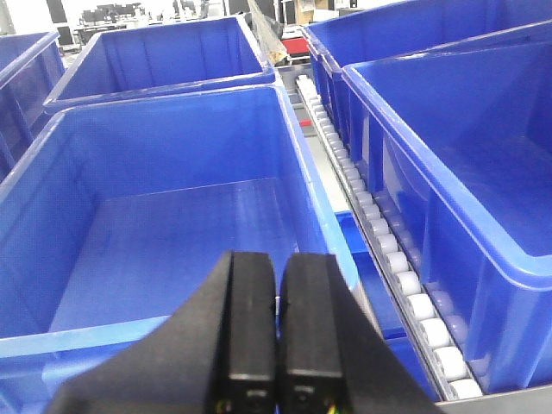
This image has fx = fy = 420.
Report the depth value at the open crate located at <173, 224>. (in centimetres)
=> 61.9 cm
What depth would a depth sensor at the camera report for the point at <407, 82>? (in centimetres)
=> 68.1 cm
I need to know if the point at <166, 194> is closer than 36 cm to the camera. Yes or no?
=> no
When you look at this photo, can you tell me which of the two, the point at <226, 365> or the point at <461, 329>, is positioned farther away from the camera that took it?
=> the point at <461, 329>
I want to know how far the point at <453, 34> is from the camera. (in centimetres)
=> 99.1 cm
